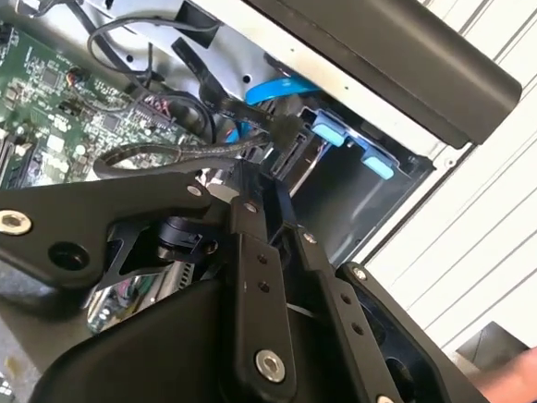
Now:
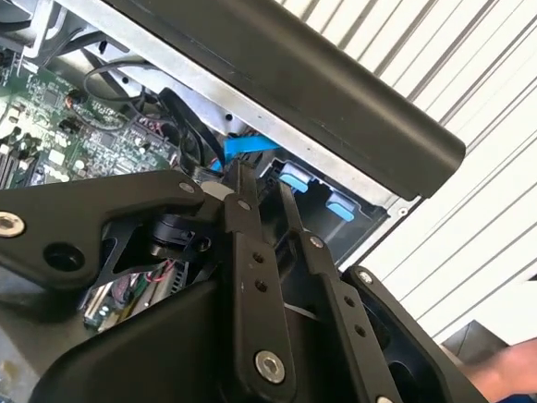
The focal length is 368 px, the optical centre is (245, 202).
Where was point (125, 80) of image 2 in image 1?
[129, 59]
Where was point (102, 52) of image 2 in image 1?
[108, 7]
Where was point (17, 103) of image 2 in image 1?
[13, 84]
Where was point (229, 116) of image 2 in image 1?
[247, 79]
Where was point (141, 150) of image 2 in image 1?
[147, 132]
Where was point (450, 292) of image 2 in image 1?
[473, 285]
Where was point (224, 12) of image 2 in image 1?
out of view
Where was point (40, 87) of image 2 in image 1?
[39, 66]
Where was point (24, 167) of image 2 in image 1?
[20, 153]
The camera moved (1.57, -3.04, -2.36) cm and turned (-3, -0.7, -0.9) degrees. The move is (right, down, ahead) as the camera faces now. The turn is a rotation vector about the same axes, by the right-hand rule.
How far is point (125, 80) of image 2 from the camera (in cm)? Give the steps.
Same point in image 1: (129, 59)
Lens distortion: small
Corrected for the turn = (129, 59) rotated by (3, 0.7, 0.9) degrees = (134, 35)
Shift in y = 35 - 80 = -45 px
Pixels from centre = 35 - 202 = -167 px
Depth = (focal length · move down - pixels from centre · move ahead) / shift = (368 · (-3.04) - (-167) · (-2.36)) / (-45) = (-1118.72 - 394.12) / (-45) = -1512.84 / (-45) = 33.6 cm
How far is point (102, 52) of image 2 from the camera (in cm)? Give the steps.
Same point in image 1: (108, 7)
Lens distortion: small
Corrected for the turn = (108, 7) rotated by (3, 0.7, 0.9) degrees = (112, -20)
Shift in y = -20 - 52 = -72 px
Pixels from centre = -20 - 202 = -222 px
Depth = (focal length · move down - pixels from centre · move ahead) / shift = (368 · (-3.04) - (-222) · (-2.36)) / (-72) = (-1118.72 - 523.92) / (-72) = -1642.64 / (-72) = 22.8 cm
